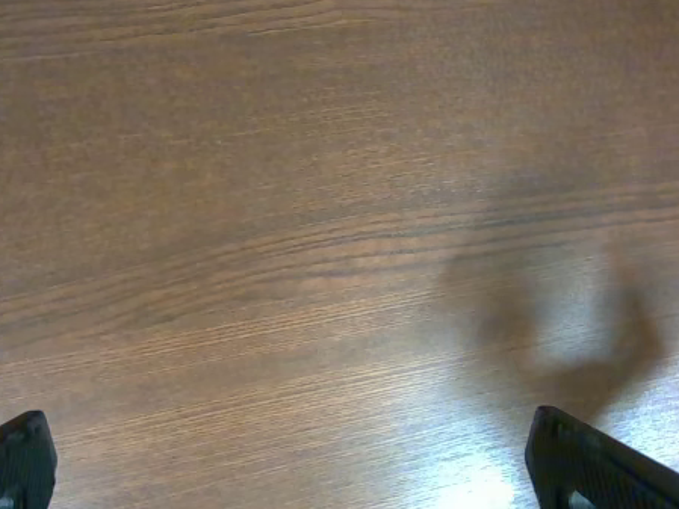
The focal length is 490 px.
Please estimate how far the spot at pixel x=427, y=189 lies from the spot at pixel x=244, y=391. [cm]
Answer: 18.2cm
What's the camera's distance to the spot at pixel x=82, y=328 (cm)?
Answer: 28.7cm
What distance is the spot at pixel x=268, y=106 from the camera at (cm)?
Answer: 31.4cm
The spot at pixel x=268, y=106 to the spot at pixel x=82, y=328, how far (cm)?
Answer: 18.2cm
